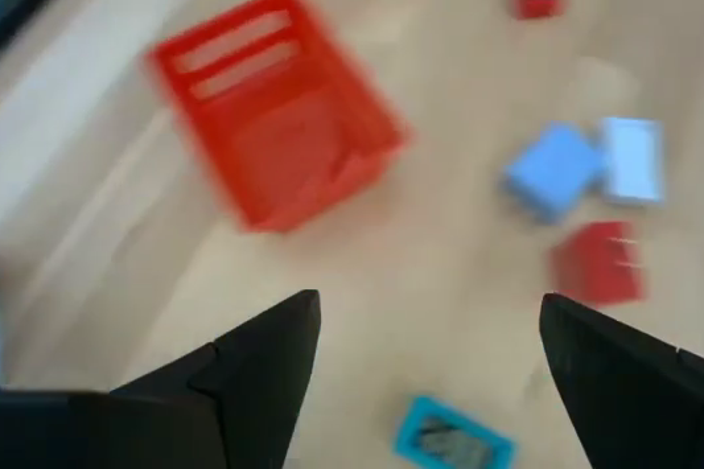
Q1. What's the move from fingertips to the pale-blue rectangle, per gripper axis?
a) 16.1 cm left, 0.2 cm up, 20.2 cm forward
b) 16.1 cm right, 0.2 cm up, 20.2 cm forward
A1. b

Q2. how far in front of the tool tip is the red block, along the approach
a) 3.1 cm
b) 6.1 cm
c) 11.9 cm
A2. c

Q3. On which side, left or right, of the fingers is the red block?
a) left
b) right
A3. b

